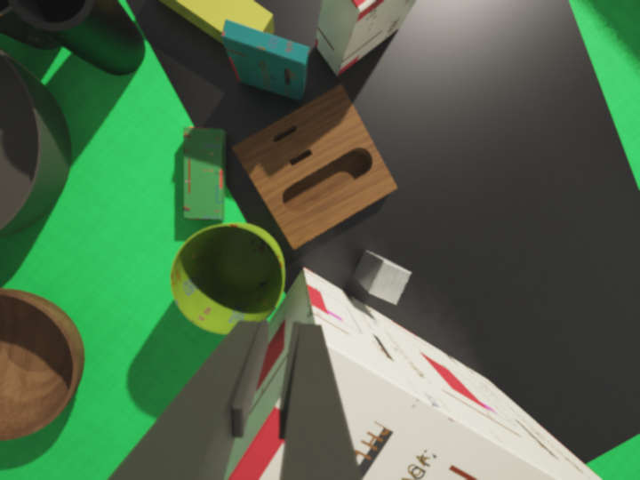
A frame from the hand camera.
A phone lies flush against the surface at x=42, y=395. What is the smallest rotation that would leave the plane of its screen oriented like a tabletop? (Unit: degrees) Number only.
44
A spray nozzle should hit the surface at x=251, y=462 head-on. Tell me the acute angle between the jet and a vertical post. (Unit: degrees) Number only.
0
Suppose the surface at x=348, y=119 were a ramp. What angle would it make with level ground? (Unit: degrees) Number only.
0
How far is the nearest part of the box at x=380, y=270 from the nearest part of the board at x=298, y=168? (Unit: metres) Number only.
0.03
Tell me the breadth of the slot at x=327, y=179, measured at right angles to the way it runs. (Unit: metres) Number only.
0.02
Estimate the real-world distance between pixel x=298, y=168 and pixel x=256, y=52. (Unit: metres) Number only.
0.08
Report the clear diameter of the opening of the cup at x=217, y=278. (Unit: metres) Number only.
0.06
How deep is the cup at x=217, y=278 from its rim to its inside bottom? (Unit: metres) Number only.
0.08
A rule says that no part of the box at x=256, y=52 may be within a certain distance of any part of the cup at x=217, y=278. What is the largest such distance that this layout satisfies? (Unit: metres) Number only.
0.10
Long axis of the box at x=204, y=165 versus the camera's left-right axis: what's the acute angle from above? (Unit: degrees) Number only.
88
